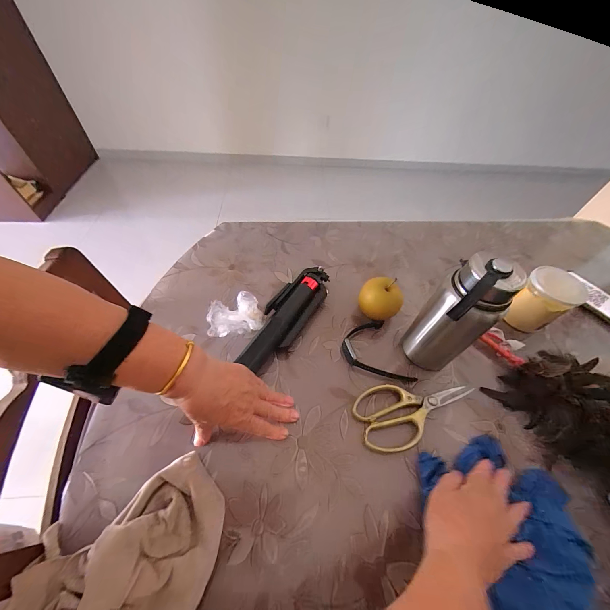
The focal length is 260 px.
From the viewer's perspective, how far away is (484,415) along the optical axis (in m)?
0.423

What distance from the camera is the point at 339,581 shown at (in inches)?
11.94

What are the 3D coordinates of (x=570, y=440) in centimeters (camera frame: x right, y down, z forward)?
(39.8, 20.4, 39.5)

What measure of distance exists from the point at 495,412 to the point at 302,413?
31.5 centimetres

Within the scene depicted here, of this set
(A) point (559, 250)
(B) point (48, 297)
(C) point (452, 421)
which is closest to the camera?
(B) point (48, 297)

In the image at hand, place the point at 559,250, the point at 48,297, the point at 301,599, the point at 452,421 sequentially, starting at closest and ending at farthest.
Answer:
the point at 48,297, the point at 301,599, the point at 452,421, the point at 559,250

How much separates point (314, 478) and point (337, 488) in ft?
0.108

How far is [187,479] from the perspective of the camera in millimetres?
333

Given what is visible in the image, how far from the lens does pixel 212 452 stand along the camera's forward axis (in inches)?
14.51

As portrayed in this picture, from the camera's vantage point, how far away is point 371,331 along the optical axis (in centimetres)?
50.2

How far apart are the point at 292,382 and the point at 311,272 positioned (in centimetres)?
21.7

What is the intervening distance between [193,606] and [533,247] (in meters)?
0.934

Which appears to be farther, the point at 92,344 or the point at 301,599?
the point at 301,599

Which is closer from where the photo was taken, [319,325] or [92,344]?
[92,344]

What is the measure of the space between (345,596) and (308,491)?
0.105 m

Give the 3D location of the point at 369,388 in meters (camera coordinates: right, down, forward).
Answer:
(0.105, 0.135, 0.428)

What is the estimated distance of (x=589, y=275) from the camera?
65.0cm

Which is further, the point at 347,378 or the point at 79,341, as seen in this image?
the point at 347,378

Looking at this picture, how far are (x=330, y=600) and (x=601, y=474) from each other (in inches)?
16.09

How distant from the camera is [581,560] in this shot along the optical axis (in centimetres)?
30.4

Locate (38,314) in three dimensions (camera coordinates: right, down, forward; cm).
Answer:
(-22.1, 0.8, 21.9)

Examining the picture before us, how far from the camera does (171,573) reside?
0.281 m

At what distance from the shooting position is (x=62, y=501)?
0.331 m
